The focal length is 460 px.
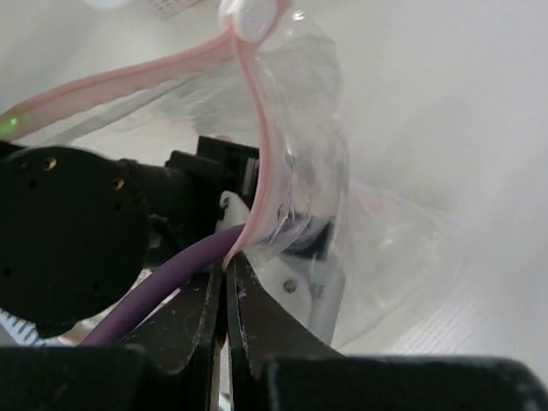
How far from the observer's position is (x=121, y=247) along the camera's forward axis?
0.143m

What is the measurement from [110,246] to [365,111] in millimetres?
353

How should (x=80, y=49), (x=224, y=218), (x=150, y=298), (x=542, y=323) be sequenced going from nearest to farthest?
(x=150, y=298) → (x=224, y=218) → (x=542, y=323) → (x=80, y=49)

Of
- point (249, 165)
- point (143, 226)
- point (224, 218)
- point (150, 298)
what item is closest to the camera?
point (150, 298)

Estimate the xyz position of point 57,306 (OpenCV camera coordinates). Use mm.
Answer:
(-66, 31, 135)

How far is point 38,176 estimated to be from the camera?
0.129 m

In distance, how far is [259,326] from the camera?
8.6 cm

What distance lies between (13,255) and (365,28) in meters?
0.415

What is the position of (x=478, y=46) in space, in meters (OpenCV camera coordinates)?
(0.189, -0.148, 0.437)

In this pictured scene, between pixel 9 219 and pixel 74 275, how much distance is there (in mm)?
25

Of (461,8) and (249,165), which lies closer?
(249,165)

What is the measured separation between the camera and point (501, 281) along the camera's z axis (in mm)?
412

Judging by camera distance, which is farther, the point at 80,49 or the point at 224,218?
the point at 80,49

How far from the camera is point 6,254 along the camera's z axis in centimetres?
12.6

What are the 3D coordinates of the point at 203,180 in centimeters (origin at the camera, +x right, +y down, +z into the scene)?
(-3.2, -1.1, 20.5)

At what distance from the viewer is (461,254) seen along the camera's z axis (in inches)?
16.54

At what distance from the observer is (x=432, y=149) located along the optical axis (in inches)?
17.09

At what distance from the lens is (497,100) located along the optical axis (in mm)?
429

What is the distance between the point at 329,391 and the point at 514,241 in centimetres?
43.2

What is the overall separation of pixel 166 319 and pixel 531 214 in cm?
40.7

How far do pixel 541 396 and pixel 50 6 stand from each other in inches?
24.76

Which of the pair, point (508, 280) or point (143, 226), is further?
point (508, 280)

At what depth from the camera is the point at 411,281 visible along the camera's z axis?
42.5 centimetres
